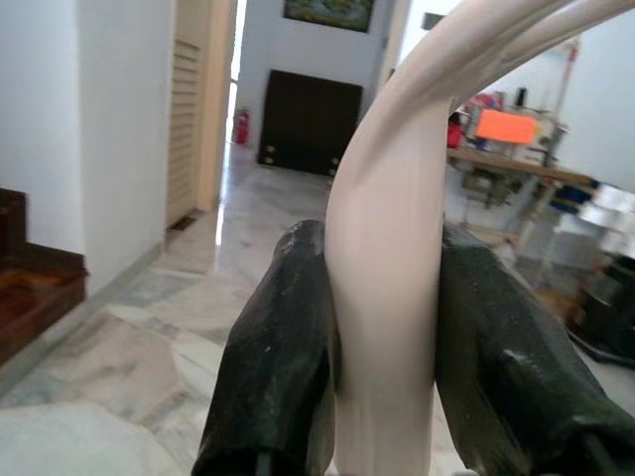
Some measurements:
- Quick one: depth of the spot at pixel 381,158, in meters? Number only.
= 0.066
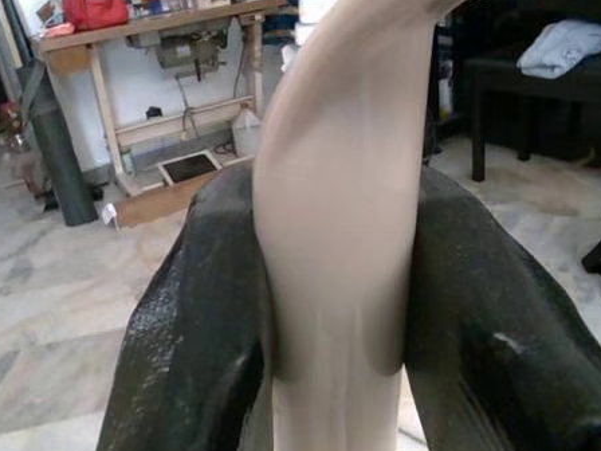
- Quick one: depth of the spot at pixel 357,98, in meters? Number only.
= 0.059
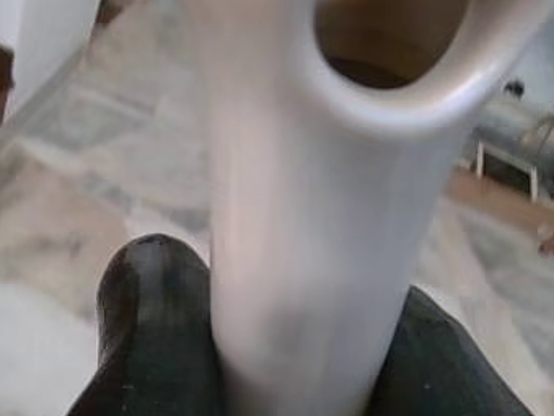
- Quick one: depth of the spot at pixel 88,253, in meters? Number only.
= 1.228
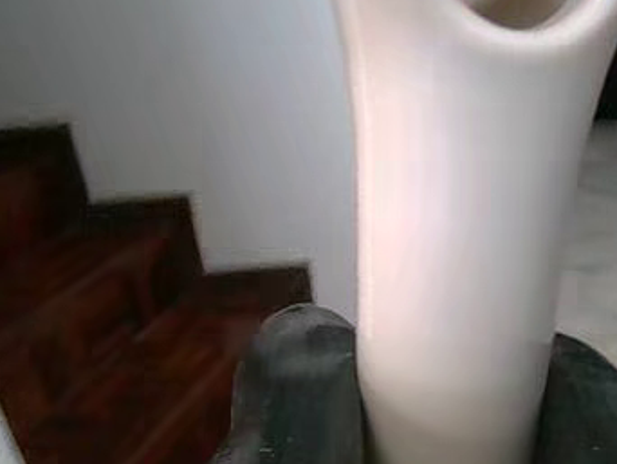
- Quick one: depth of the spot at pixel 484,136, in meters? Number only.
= 0.061
